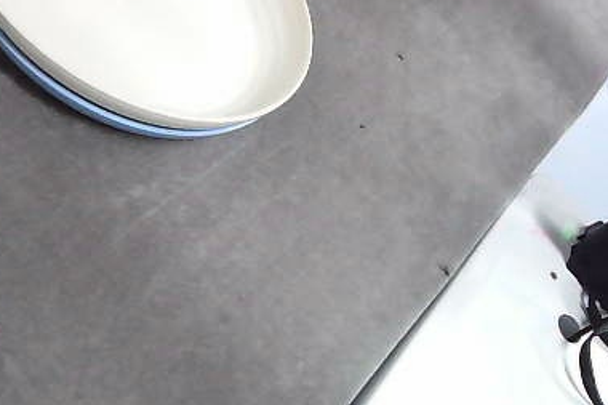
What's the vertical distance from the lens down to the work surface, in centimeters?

approx. 30.9 cm

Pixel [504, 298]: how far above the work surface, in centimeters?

approx. 0.0 cm

